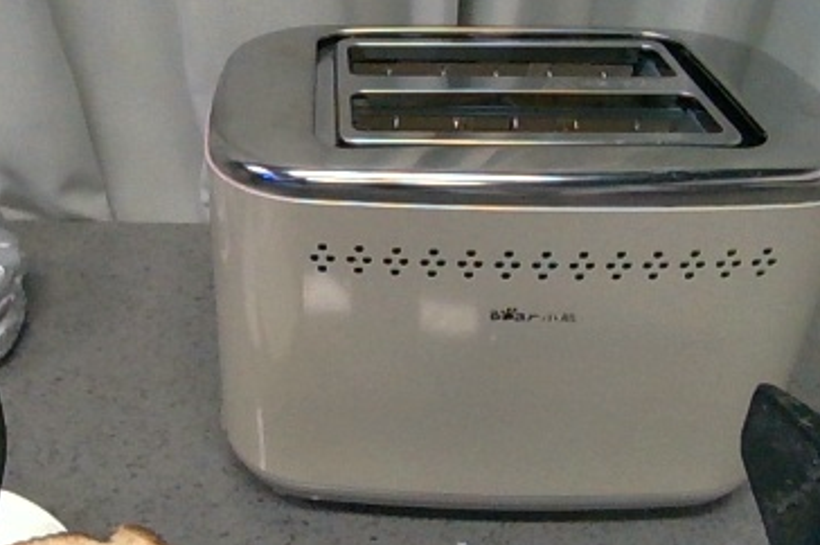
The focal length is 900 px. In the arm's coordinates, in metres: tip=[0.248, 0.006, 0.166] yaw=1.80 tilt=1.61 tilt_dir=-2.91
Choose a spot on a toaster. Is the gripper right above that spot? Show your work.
Toaster: at (519, 262)
Going straight down, the gripper lands: below the picture
Error right in the picture ≈ 0.075 m
Error up in the picture ≈ 0.202 m
Picture right, in the arm's axes = (cos(yaw), sin(yaw)) = (cos(1.80), sin(1.80)) = (-0.227, 0.974)
Picture up, in the arm's axes = (-sin(yaw), cos(yaw)) = (-0.974, -0.227)
Move = error right × picture right + error up × picture up = 0.075 × (-0.227, 0.974) + 0.202 × (-0.974, -0.227) = (-0.214, 0.027) m
New position = tip + move = (0.248, 0.006) + (-0.214, 0.027) = (0.034, 0.033) m
Distance to move = √((-0.214)² + 0.027²) = 0.216 m
Lined up (within 0.02 m)? 0.216 ≥ 0.02, so no
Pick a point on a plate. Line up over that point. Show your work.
Plate: at (19, 521)
Going straight down, the gripper lands: below the picture
Error right in the picture ≈ -0.133 m
Error up in the picture ≈ 0.206 m
Picture right, in the arm's axes = (cos(yaw), sin(yaw)) = (cos(1.80), sin(1.80)) = (-0.227, 0.974)
Picture up, in the arm's axes = (-sin(yaw), cos(yaw)) = (-0.974, -0.227)
Move = error right × picture right + error up × picture up = -0.133 × (-0.227, 0.974) + 0.206 × (-0.974, -0.227) = (-0.170, -0.176) m
New position = tip + move = (0.248, 0.006) + (-0.170, -0.176) = (0.078, -0.170) m
Distance to move = √((-0.170)² + (-0.176)²) = 0.245 m
Lined up before moving (within 0.02 m)? 0.245 ≥ 0.02, so no
